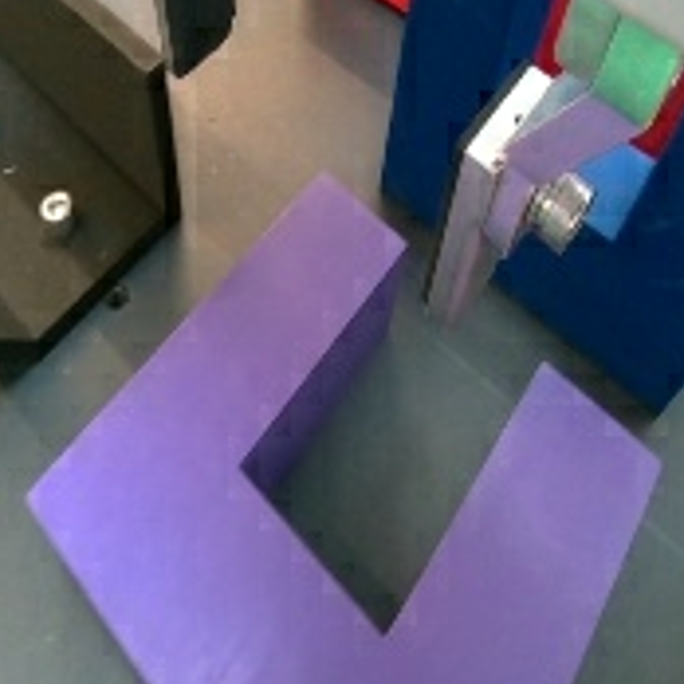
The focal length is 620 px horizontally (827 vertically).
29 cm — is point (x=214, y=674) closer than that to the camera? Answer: Yes.
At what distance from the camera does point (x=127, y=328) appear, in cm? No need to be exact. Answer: 18 cm or so.
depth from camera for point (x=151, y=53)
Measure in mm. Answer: 160 mm or so.
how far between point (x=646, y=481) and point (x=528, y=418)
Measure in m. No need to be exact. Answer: About 0.03 m.
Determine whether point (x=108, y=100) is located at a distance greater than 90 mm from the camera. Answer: Yes.
